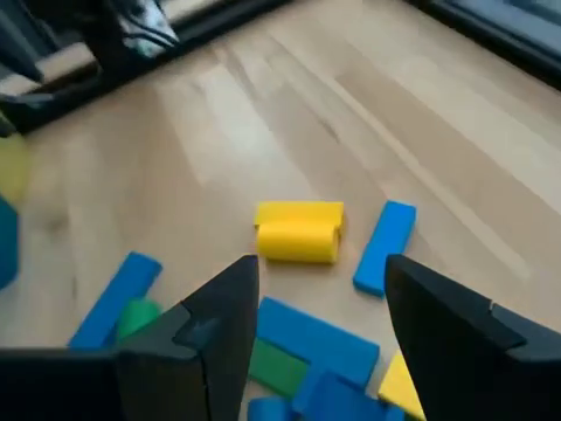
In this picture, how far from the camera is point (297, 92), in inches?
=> About 17.3 in
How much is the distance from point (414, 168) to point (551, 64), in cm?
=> About 16.3 cm
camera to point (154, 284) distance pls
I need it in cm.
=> About 33.7 cm
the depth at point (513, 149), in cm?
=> About 32.2 cm
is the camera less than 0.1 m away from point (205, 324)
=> Yes
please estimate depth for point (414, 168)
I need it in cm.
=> About 33.8 cm
